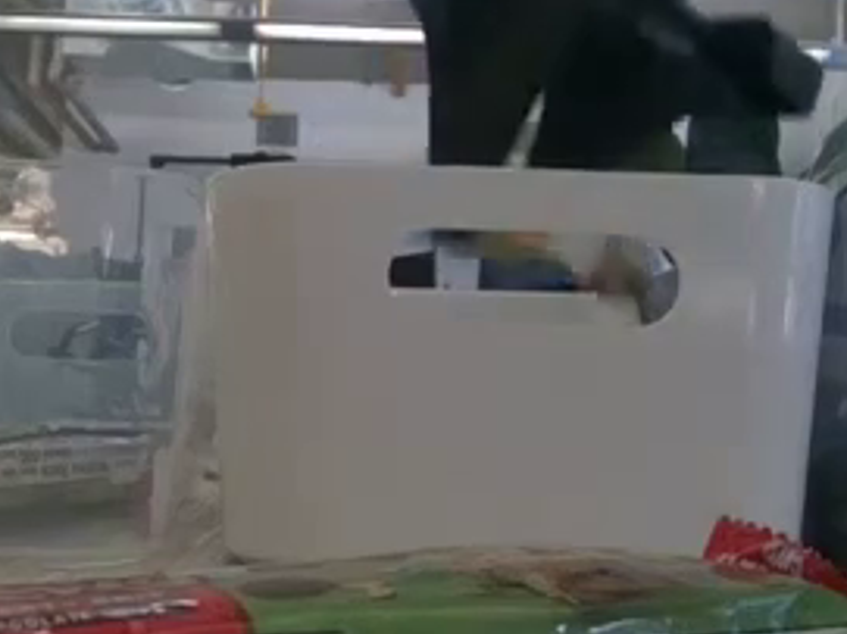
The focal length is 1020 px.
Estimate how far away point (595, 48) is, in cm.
31.3
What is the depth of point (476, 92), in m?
0.271
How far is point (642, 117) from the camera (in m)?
0.286
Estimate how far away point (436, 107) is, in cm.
28.5
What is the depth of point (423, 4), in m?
0.286
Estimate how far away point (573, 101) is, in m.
0.306
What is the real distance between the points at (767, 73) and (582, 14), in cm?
5.8
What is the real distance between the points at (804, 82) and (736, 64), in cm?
2.6
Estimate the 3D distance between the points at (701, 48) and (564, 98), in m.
0.050
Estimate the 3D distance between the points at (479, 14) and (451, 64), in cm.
1.5
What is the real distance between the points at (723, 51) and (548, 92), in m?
0.061
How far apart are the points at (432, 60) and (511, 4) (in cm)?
3.3
